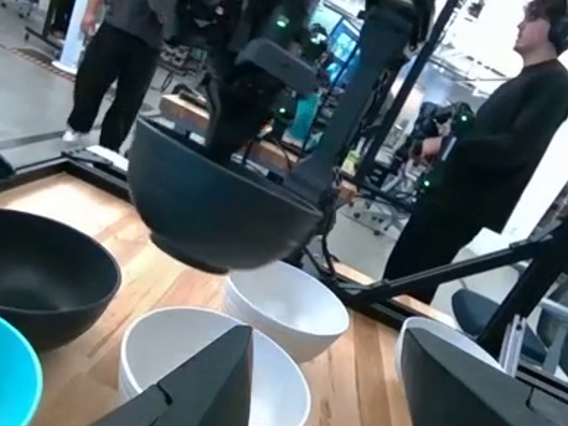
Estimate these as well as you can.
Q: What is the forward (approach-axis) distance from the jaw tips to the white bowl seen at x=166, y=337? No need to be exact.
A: 27 centimetres
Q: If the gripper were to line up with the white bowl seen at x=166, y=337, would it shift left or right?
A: Left
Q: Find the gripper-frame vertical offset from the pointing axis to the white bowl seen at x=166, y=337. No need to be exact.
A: Down by 14 centimetres
